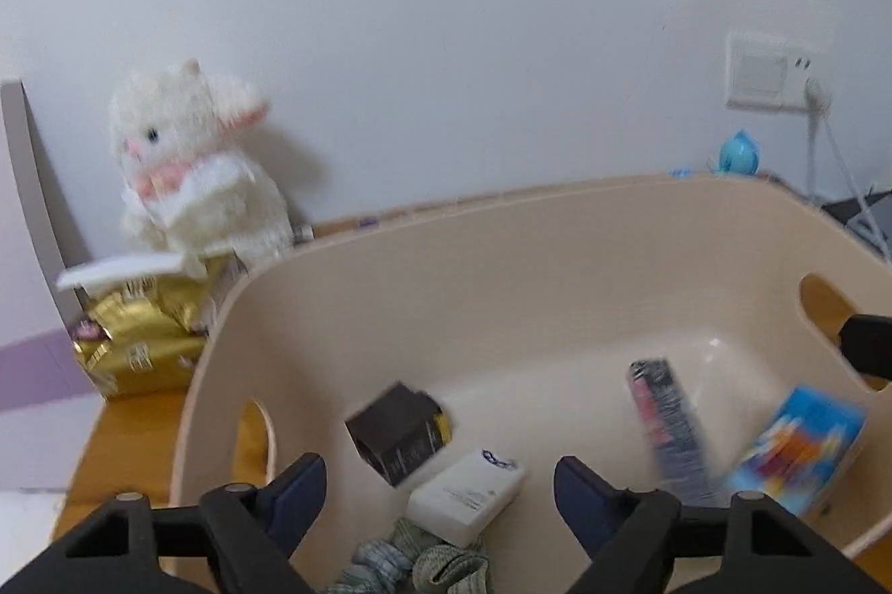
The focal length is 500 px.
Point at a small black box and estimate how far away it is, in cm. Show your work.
Position in the image: (397, 433)
Edges: (374, 400), (426, 461)
Size in the image = sqrt((426 - 374)^2 + (461 - 400)^2) = 80 px
True size ≈ 4.4 cm
Distance from the camera = focal length * true size / size in the image = 500 * 4.4 / 80 = 27.5 cm
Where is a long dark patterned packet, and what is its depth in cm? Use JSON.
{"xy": [669, 430], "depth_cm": 23.9}
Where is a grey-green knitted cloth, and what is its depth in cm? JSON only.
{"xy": [421, 566], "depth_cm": 19.9}
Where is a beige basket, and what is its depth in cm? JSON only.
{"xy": [508, 228], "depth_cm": 24.6}
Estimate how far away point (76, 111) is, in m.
0.397
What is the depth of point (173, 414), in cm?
33.4
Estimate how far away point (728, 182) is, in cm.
24.2
